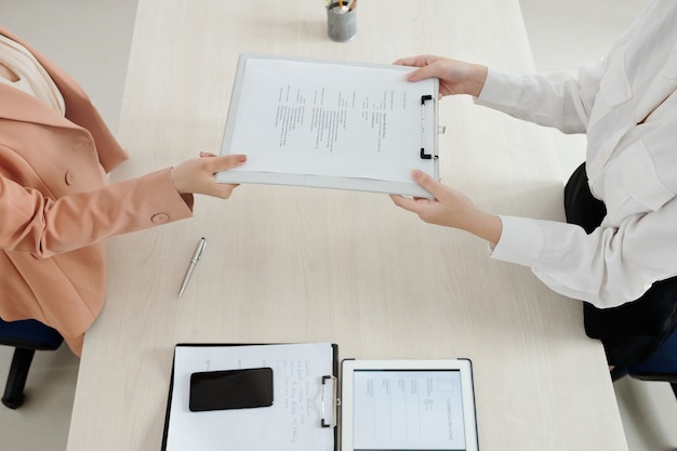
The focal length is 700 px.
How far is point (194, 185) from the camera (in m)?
1.103
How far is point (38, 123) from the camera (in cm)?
111.5
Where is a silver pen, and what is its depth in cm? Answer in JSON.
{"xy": [193, 265], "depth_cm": 123.2}
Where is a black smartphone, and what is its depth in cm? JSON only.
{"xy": [230, 389], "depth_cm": 113.3}
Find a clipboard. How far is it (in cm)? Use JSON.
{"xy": [330, 125], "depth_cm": 115.3}
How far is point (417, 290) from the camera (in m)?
1.239
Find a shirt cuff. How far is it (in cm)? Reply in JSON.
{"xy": [519, 241], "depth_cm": 114.4}
